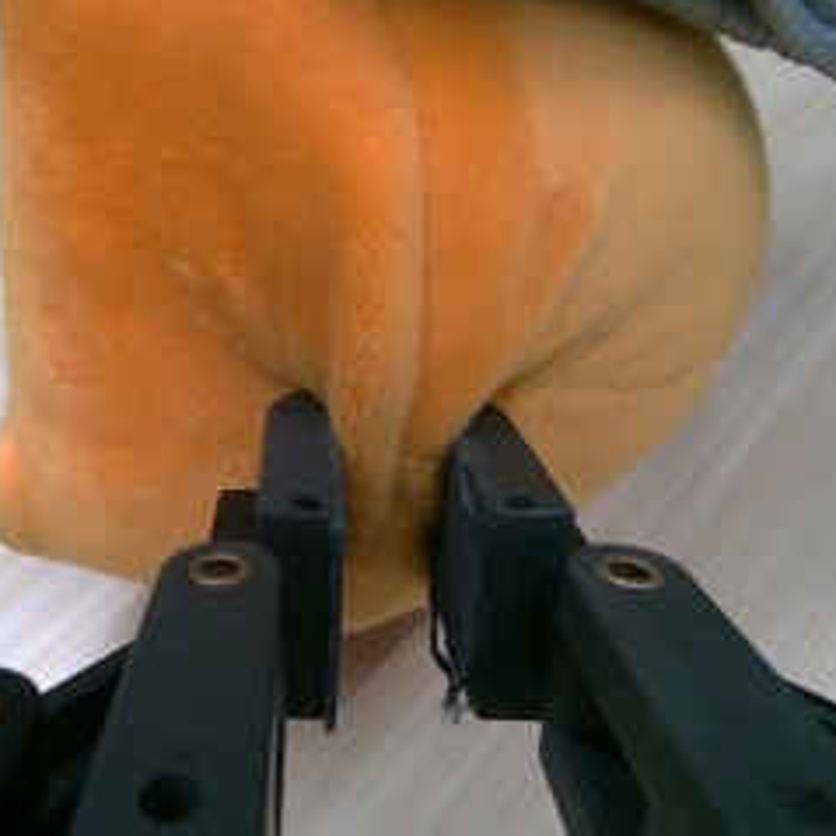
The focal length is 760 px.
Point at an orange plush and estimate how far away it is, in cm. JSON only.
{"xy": [400, 204], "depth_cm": 10.2}
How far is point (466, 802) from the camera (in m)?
0.134
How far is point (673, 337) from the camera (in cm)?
10.8
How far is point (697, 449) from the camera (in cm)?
17.5
